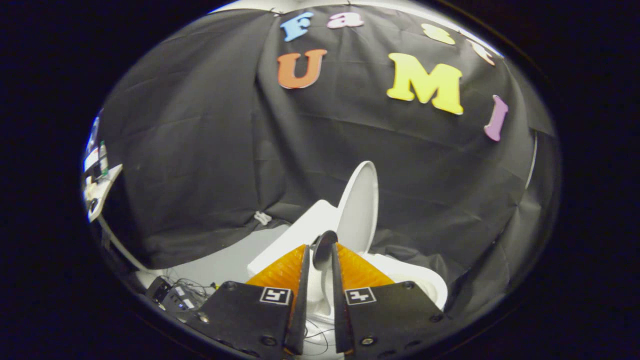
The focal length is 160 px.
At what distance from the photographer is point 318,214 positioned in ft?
1.661

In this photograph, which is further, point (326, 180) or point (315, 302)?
point (326, 180)

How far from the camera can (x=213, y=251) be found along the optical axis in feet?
2.961

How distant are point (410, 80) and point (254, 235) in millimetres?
1645

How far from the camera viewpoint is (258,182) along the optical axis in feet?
4.119

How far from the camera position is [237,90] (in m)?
0.750

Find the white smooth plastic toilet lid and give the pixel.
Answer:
(361,205)

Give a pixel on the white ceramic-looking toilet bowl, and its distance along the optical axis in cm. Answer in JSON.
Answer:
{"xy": [420, 280], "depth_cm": 41.9}

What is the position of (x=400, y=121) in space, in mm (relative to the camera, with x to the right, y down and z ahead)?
(387, -357, 703)

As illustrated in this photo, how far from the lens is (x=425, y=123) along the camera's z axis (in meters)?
0.640

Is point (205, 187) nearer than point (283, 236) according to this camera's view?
No

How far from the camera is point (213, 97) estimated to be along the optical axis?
0.651m

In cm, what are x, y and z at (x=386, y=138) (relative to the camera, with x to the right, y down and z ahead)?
(32.9, -26.9, 78.7)

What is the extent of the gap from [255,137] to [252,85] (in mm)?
450

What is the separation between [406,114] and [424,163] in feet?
1.028

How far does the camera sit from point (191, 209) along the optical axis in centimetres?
82.4

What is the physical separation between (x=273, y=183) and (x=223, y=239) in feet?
2.320

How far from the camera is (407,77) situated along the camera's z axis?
21.22 inches

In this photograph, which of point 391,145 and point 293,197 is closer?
point 391,145
